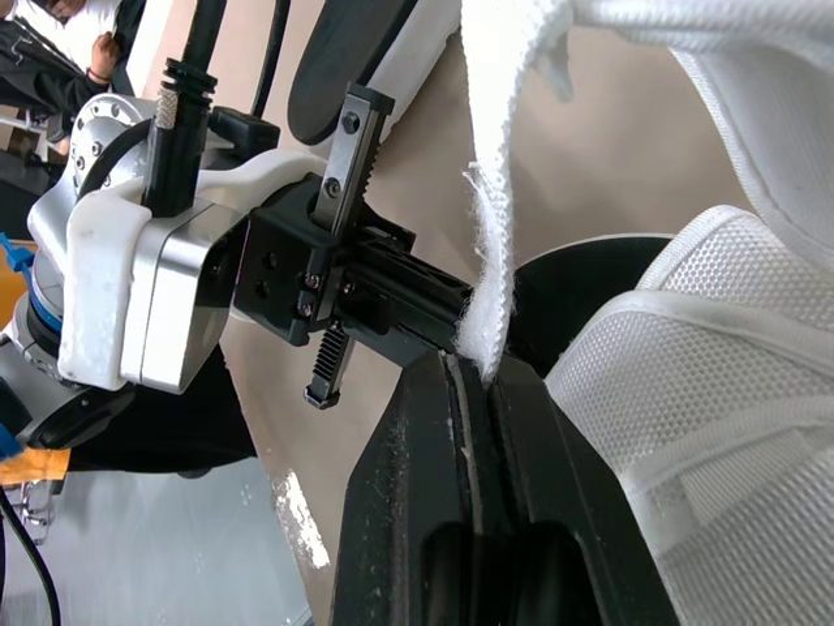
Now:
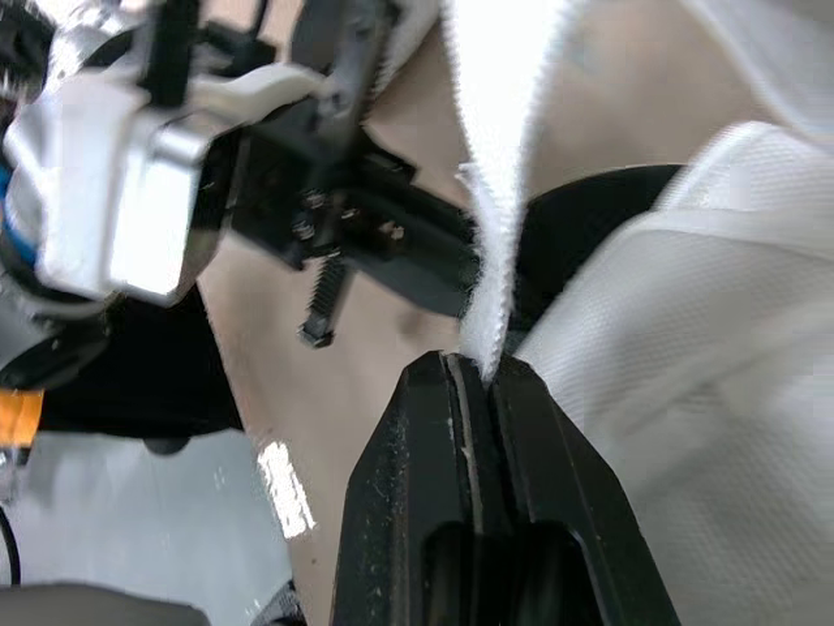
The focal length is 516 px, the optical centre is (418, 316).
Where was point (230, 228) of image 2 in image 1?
[234, 308]
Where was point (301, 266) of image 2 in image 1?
[303, 340]
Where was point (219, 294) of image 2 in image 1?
[234, 338]
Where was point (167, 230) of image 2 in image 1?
[172, 344]
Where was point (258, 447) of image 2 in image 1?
[277, 490]
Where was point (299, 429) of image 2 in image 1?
[313, 476]
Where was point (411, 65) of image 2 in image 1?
[405, 123]
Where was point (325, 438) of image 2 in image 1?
[338, 486]
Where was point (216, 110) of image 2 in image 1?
[215, 215]
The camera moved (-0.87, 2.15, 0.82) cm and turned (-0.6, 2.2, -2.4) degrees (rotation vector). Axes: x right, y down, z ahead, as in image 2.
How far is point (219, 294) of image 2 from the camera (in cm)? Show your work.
Match in image 1: (234, 338)
Lens distortion: small
Corrected for the turn = (234, 338) rotated by (0.6, -2.2, 2.4) degrees = (211, 325)
Shift in y = 325 - 294 = 31 px
Pixels from centre = 325 - 316 = 9 px
Depth = (focal length · move down - pixels from centre · move ahead) / shift = (516 · 2.15 - 9 · 0.82) / 31 = (1109.4 - 7.38) / 31 = 1102.02 / 31 = 35.5 cm
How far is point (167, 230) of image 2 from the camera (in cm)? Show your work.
Match in image 1: (172, 344)
Lens distortion: small
Corrected for the turn = (172, 344) rotated by (0.6, -2.2, 2.4) degrees = (146, 328)
Shift in y = 328 - 230 = 98 px
Pixels from centre = 328 - 316 = 12 px
Depth = (focal length · move down - pixels from centre · move ahead) / shift = (516 · 2.15 - 12 · 0.82) / 98 = (1109.4 - 9.84) / 98 = 1099.56 / 98 = 11.2 cm
